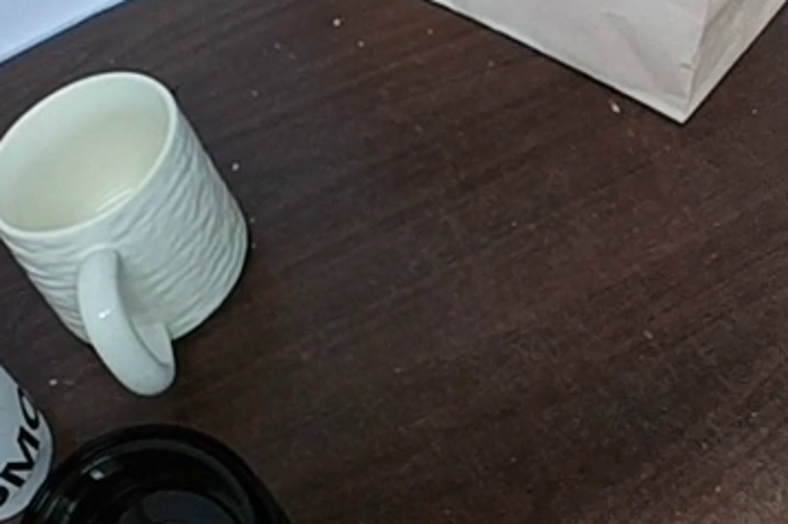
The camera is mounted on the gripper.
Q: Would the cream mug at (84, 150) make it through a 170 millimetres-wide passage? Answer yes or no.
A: yes
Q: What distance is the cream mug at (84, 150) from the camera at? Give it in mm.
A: approx. 323 millimetres
